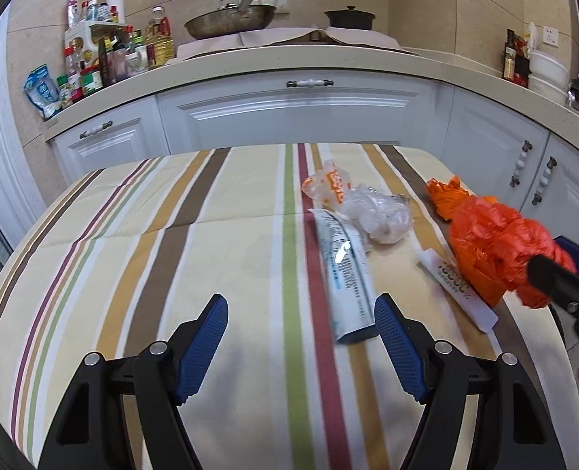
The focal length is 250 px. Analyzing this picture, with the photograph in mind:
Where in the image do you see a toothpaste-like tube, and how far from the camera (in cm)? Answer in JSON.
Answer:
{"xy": [348, 280], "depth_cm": 15.9}

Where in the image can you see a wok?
(231, 20)

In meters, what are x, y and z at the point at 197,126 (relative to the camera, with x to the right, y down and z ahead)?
(-0.241, -0.282, 0.578)

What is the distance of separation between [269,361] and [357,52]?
0.655 meters

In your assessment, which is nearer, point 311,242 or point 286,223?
point 311,242

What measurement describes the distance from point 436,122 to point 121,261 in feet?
2.792

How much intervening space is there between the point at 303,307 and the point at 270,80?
1.827 ft

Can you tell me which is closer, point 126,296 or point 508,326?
point 508,326

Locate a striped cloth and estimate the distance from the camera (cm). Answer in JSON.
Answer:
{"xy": [229, 232], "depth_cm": 24.0}

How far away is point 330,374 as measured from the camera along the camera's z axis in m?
0.135

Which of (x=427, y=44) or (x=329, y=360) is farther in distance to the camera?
(x=427, y=44)

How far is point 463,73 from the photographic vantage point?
0.431 meters

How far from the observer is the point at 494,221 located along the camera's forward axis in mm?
158

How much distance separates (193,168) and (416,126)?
65.9cm

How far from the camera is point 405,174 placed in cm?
31.5

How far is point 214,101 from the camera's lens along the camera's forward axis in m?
0.542

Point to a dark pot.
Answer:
(350,16)

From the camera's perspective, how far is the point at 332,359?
14.3 cm

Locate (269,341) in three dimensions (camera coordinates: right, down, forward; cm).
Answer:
(-1.4, 7.1, 15.6)

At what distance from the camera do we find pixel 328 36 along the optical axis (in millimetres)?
493

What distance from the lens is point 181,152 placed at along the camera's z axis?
2.017ft
